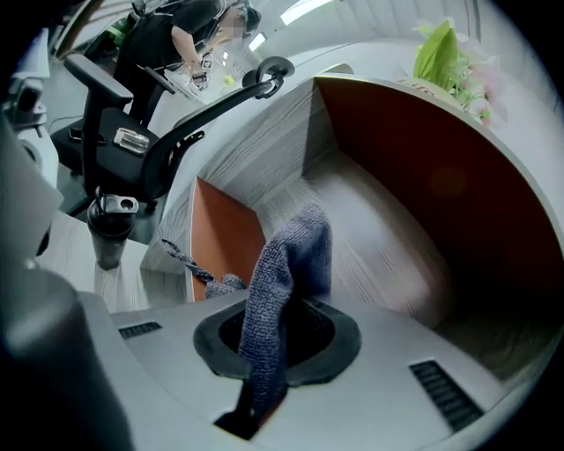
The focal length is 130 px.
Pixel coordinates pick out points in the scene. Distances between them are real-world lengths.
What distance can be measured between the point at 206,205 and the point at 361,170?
229mm

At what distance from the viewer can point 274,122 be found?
14.8 centimetres

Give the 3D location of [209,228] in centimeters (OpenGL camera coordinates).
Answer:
(-8.0, -0.7, -13.4)

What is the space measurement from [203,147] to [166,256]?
758 millimetres

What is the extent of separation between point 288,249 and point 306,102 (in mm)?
184

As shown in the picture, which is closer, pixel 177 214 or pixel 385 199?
pixel 385 199

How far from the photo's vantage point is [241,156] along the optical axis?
6.61 inches

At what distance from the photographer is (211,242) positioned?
12.6cm

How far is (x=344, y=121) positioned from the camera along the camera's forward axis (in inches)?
5.66

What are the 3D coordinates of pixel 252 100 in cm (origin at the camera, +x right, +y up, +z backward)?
(-16.7, 67.0, -57.3)

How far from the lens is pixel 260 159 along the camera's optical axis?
0.184 metres

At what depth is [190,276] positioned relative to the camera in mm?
87

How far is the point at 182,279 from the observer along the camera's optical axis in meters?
0.329

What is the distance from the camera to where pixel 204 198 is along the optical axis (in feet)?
0.501

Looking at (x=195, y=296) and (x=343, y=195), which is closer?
(x=195, y=296)

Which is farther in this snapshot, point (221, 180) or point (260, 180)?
point (260, 180)

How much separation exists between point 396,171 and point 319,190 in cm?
11.5

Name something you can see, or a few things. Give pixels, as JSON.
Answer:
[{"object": "blue-grey knitted cloth", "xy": [287, 265]}]
